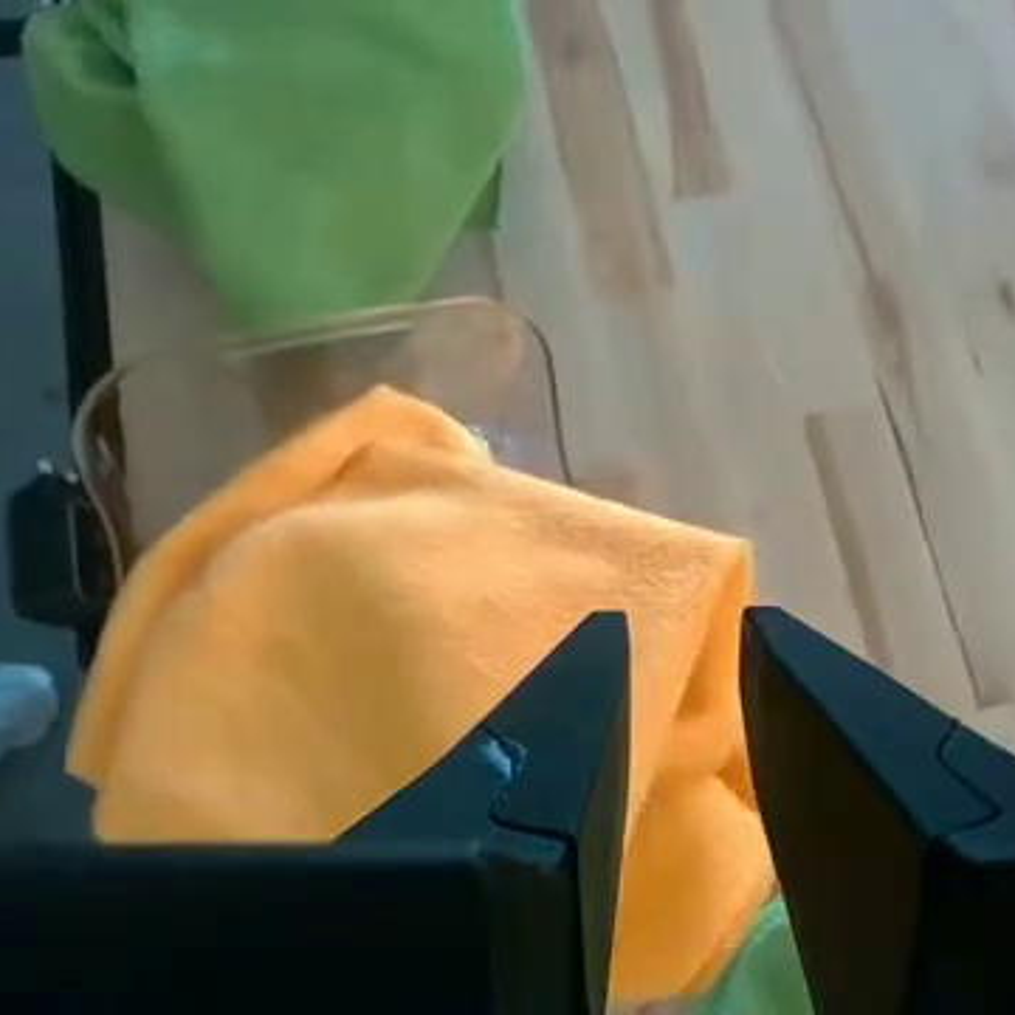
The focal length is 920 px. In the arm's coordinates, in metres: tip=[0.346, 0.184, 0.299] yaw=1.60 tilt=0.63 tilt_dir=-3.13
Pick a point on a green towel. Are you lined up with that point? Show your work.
Green towel: pixel (288, 125)
Spot straight below the gripper: (649, 716)
Offset right in the image ~ -0.136 m
Offset up in the image ~ 0.222 m
Image right, in the arm's axes = (cos(yaw), sin(yaw)) = (cos(1.60), sin(1.60)) = (-0.029, 1.000)
Image up, in the arm's axes = (-sin(yaw), cos(yaw)) = (-1.000, -0.029)
Move = offset right * image right + offset up * image up = -0.136 * (-0.029, 1.000) + 0.222 * (-1.000, -0.029) = (-0.218, -0.142) m
New position = tip + move = (0.346, 0.184) + (-0.218, -0.142) = (0.128, 0.042) m
Distance to move = sqrt((-0.218)**2 + (-0.142)**2) = 0.260 m
Lined up (within 0.02 m)? 0.260 >= 0.02, so no
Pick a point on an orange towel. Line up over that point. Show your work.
Orange towel: pixel (345, 607)
Spot straight below the gripper: (649, 716)
Offset right in the image ~ -0.094 m
Offset up in the image ~ 0.033 m
Image right, in the arm's axes = (cos(yaw), sin(yaw)) = (cos(1.60), sin(1.60)) = (-0.029, 1.000)
Image up, in the arm's axes = (-sin(yaw), cos(yaw)) = (-1.000, -0.029)
Move = offset right * image right + offset up * image up = -0.094 * (-0.029, 1.000) + 0.033 * (-1.000, -0.029) = (-0.030, -0.095) m
New position = tip + move = (0.346, 0.184) + (-0.030, -0.095) = (0.316, 0.089) m
Distance to move = sqrt((-0.030)**2 + (-0.095)**2) = 0.100 m
Lined up before moving (within 0.02 m)? 0.100 >= 0.02, so no
